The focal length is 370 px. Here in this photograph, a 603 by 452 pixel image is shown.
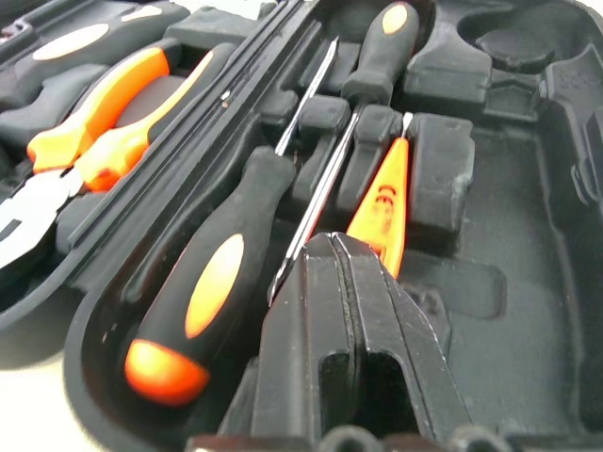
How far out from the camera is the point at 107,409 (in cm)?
7.9

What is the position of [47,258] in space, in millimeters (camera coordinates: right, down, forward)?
(-79, 9, 114)

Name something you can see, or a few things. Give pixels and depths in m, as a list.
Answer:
- tester (385, 201): 0.116 m

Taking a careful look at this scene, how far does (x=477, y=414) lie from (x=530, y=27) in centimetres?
19.6

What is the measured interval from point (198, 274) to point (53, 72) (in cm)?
14.1

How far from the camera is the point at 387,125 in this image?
137 millimetres

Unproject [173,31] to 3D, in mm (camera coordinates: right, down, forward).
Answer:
(-67, -104, 195)

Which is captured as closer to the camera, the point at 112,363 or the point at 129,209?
the point at 112,363

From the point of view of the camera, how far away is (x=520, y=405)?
0.093 meters

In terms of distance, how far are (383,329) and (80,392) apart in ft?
0.217

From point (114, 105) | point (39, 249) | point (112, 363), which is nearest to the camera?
point (112, 363)

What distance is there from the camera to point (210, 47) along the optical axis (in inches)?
7.41

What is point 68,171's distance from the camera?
132mm

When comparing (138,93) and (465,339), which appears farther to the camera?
(138,93)

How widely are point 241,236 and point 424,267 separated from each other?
0.193 ft

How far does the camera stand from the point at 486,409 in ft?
0.304

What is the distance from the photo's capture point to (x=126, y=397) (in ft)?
0.284

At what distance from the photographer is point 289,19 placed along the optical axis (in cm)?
19.1
